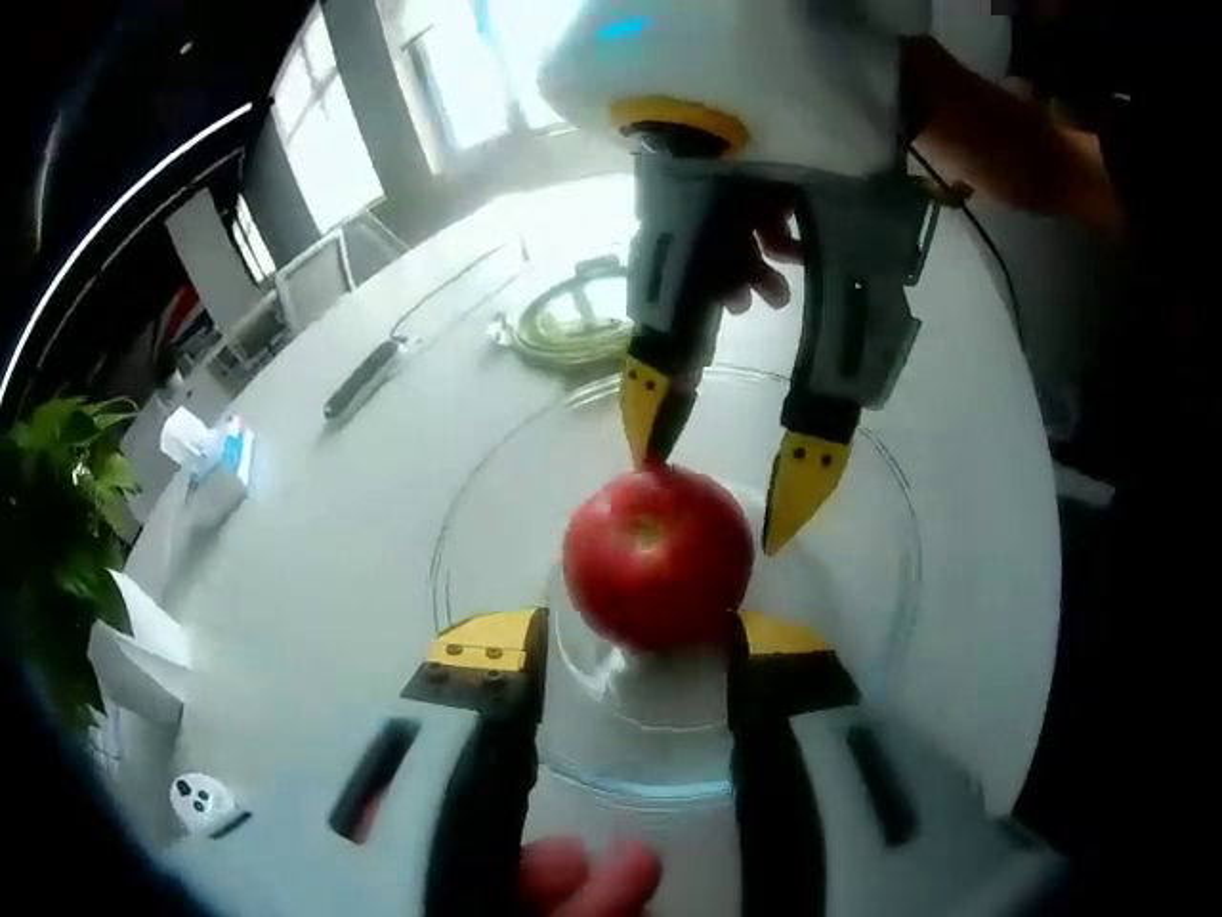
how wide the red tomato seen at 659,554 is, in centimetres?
6.5
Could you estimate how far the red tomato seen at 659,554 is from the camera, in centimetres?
12.1
